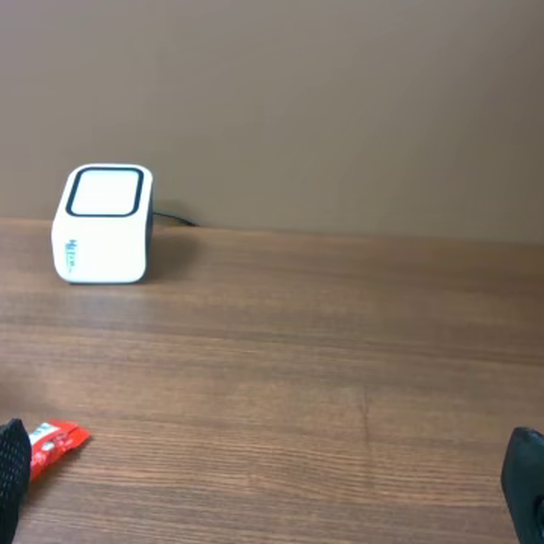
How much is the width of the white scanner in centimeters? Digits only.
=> 9.5
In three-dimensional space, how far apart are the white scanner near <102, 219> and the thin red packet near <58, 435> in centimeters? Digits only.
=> 23.1
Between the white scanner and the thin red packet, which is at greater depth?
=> white scanner
